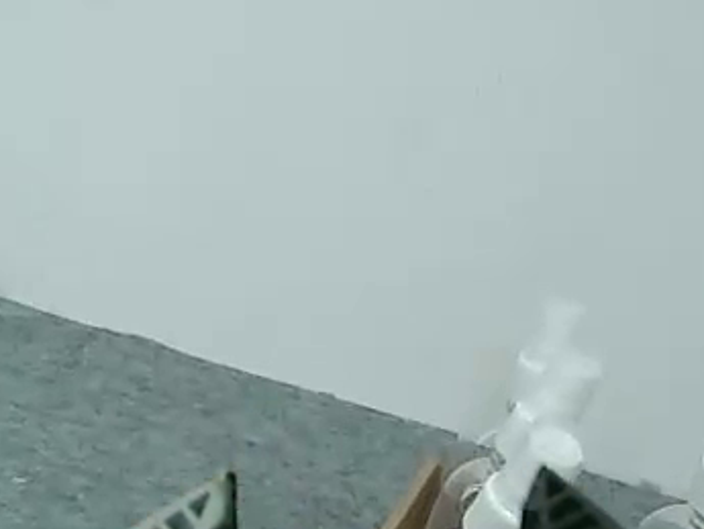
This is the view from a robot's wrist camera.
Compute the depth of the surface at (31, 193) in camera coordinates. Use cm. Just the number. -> 54.6
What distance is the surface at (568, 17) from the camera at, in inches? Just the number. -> 19.1
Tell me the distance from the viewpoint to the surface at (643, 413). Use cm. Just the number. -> 56.5
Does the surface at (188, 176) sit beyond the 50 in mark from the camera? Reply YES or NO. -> NO
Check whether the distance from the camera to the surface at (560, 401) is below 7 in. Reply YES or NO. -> NO
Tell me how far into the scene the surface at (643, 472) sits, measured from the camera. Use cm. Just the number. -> 58.0
